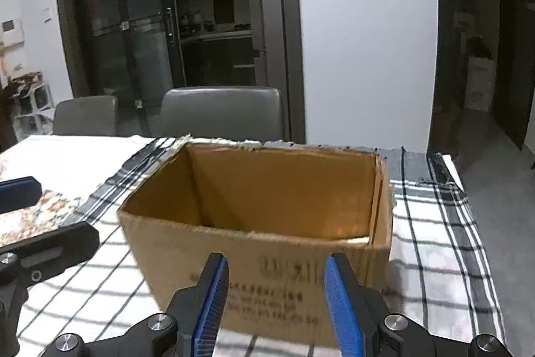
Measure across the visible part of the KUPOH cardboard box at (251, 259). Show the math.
Real size: about 20.2 cm
Edge pixels: (244, 332), (262, 146)
Apparent size = sqrt((262 - 244)^2 + (332 - 146)^2) = 187 px
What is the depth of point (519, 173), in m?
1.87
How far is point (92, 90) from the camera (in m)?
1.93
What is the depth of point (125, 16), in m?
1.59
